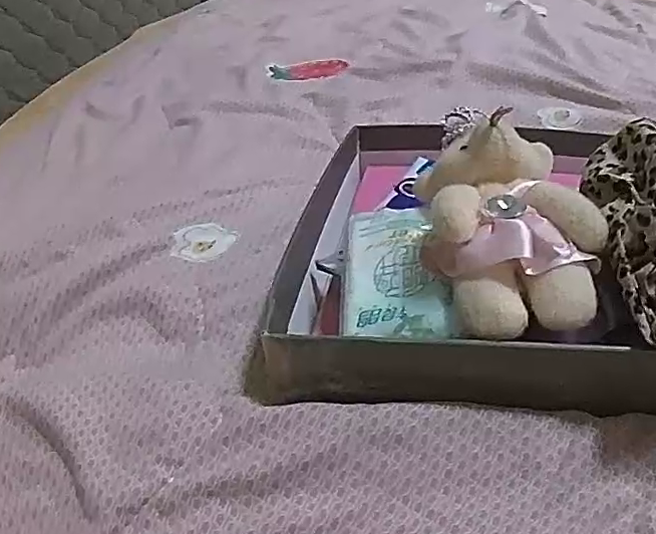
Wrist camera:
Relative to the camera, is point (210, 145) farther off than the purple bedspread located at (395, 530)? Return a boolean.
true

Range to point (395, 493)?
about 19.7 centimeters

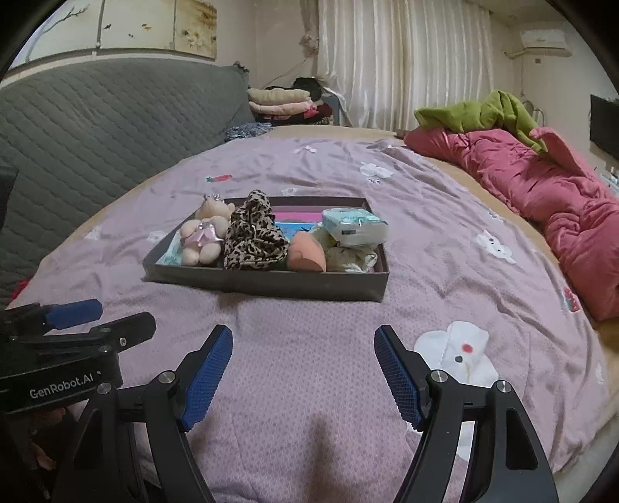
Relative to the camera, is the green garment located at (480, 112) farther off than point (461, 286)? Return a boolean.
true

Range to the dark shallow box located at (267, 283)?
about 24.8 centimeters

